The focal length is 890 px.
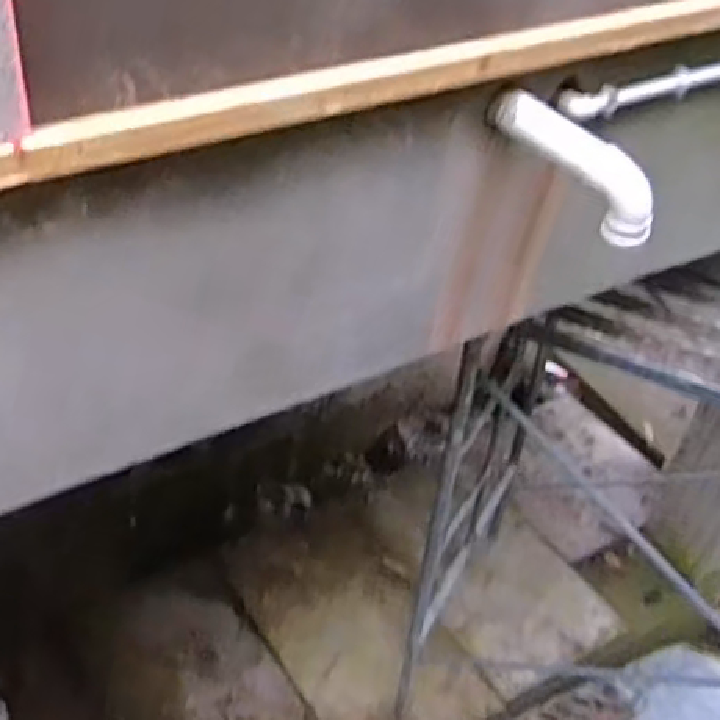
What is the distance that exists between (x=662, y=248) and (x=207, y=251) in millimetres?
1030

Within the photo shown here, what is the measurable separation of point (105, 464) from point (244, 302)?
0.883 feet

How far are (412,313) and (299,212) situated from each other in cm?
28.2

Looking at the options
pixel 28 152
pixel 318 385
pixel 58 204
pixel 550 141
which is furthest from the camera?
pixel 318 385

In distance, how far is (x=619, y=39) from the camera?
47.13 inches

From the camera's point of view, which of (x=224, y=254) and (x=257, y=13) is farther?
(x=224, y=254)

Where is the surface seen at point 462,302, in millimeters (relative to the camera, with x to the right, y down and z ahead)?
(155, -85, 1371)

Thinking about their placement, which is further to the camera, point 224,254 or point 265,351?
point 265,351

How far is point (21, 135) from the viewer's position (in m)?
0.78

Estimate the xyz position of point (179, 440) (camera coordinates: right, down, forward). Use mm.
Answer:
(-240, 107, 1168)

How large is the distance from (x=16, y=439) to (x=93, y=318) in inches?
6.66

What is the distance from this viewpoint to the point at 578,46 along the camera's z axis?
1.16 m

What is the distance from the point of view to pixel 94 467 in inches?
43.33

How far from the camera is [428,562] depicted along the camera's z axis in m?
2.34

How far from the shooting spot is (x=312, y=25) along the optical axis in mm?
926

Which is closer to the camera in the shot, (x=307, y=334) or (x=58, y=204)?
(x=58, y=204)

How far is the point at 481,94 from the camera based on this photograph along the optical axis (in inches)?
44.45

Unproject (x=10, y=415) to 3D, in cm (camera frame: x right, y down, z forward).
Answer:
(-39.3, 6.3, 98.5)

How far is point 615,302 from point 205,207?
1.24 metres

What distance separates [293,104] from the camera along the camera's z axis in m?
0.95

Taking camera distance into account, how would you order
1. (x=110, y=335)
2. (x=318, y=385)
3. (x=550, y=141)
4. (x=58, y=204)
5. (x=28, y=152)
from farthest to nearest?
(x=318, y=385) > (x=550, y=141) > (x=110, y=335) > (x=58, y=204) > (x=28, y=152)

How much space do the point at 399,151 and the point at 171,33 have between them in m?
0.35

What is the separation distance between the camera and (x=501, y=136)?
119.8cm
